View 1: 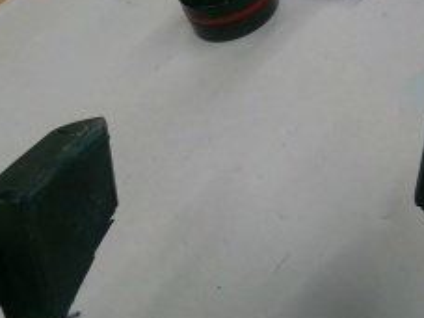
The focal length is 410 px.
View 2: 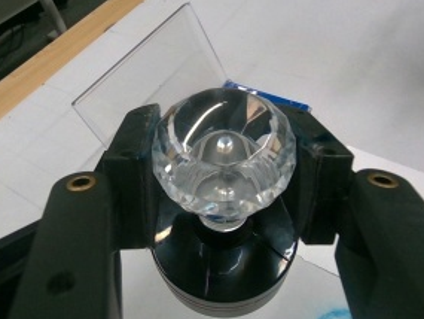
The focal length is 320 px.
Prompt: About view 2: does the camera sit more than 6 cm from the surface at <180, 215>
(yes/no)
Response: yes

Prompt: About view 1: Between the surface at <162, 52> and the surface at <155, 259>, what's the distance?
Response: 12.9 cm

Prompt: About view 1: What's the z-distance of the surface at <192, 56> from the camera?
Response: 22.6 cm

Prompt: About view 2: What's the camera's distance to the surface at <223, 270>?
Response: 9.7 cm

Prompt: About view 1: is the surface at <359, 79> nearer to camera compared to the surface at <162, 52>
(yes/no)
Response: yes

